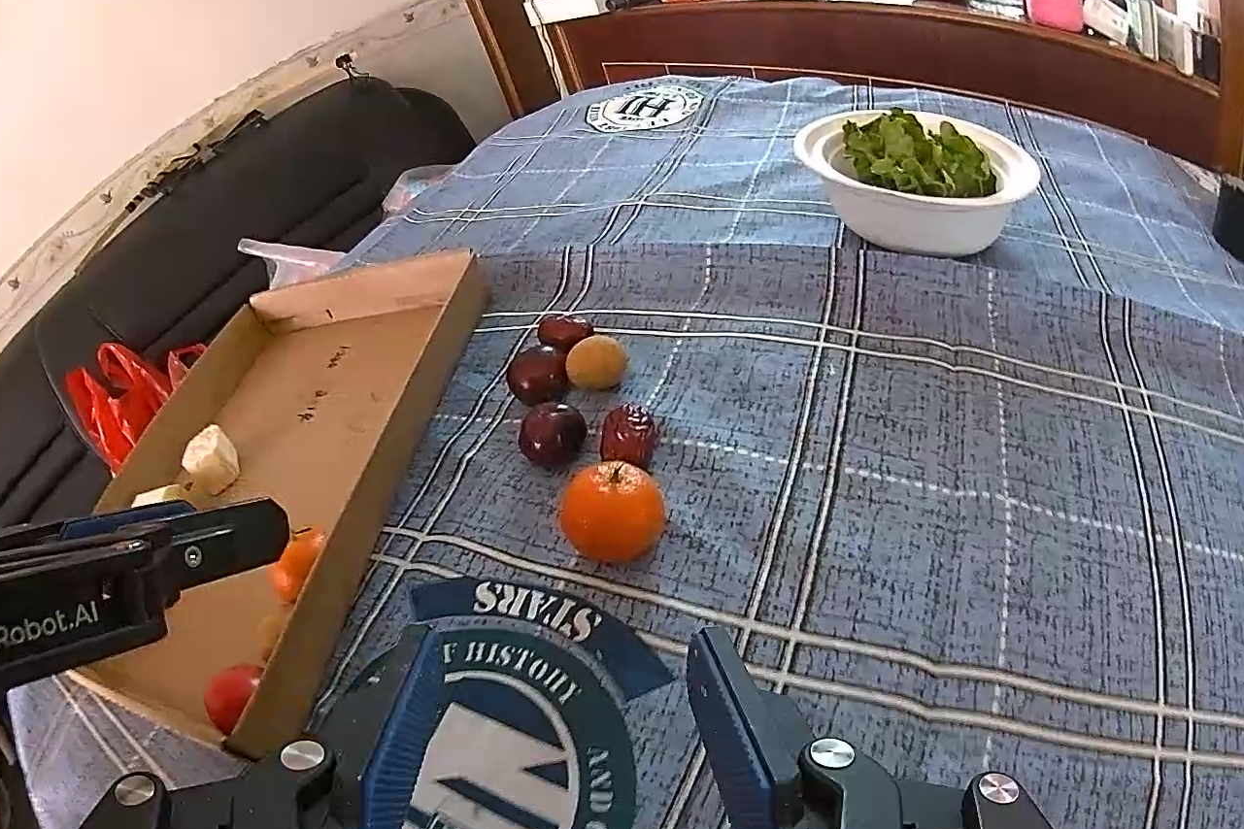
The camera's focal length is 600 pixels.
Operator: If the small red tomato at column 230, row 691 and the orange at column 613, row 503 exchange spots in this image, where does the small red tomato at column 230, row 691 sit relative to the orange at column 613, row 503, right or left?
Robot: right
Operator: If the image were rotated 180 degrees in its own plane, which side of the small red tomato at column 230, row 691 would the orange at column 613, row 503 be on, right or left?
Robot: left
